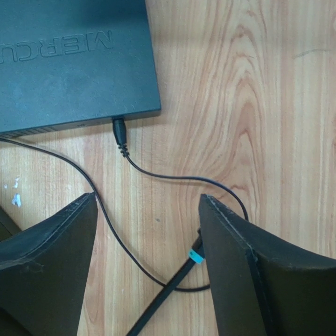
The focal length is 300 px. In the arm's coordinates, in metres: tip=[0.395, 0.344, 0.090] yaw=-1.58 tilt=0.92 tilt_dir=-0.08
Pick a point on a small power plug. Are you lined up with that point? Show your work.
Small power plug: pixel (119, 131)
Spot straight below the gripper: (141, 194)
Offset right in the image ≈ -0.015 m
Offset up in the image ≈ 0.043 m
Image right, in the arm's axes = (cos(yaw), sin(yaw)) = (cos(-1.58), sin(-1.58)) = (-0.009, -1.000)
Image up, in the arm's axes = (-sin(yaw), cos(yaw)) = (1.000, -0.009)
Move = offset right × image right + offset up × image up = -0.015 × (-0.009, -1.000) + 0.043 × (1.000, -0.009) = (0.043, 0.015) m
New position = tip + move = (0.395, 0.344) + (0.043, 0.015) = (0.438, 0.359) m
Distance to move = √(0.043² + 0.015²) = 0.046 m
Lined up (within 0.02 m)? 0.046 ≥ 0.02, so no
